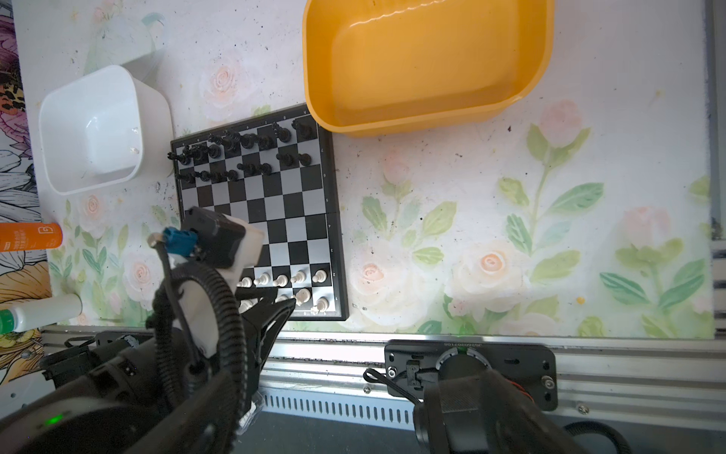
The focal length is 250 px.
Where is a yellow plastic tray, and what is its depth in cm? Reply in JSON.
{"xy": [409, 65], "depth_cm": 31.8}
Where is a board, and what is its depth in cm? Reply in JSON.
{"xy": [286, 202], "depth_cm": 36.8}
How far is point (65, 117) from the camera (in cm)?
46.3
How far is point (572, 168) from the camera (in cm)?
28.0
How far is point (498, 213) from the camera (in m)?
0.304
